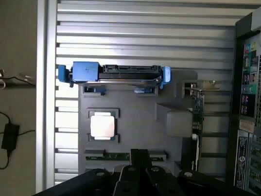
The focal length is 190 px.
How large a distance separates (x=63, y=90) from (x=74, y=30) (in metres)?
0.11

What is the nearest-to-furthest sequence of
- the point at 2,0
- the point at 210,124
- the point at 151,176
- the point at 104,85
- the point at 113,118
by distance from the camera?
1. the point at 151,176
2. the point at 104,85
3. the point at 113,118
4. the point at 210,124
5. the point at 2,0

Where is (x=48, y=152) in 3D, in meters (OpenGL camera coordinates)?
(-0.156, -0.104, -0.358)

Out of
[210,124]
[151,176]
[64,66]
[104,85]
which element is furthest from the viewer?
[210,124]

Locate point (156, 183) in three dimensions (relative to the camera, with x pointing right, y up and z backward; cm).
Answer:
(1.3, -4.2, -9.3)

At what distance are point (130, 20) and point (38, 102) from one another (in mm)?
232

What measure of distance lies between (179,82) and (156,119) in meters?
0.08

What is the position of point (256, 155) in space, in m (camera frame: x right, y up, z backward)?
(0.209, -0.096, -0.320)

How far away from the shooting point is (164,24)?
1.168 ft

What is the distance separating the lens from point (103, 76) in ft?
0.66

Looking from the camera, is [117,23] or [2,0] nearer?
[117,23]

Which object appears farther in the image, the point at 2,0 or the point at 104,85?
the point at 2,0

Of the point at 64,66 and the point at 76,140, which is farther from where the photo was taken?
the point at 76,140

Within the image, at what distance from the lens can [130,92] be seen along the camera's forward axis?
34.9 centimetres

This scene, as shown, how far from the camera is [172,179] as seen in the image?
98 mm

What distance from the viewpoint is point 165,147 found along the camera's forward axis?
35.2 cm

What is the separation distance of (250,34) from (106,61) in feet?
0.80

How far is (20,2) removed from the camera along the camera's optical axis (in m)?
1.20

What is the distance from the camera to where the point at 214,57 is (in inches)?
14.09

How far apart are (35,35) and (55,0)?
3.250 feet

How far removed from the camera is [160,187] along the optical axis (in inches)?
3.43

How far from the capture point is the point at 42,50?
0.35 m

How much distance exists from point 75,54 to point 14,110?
1068mm
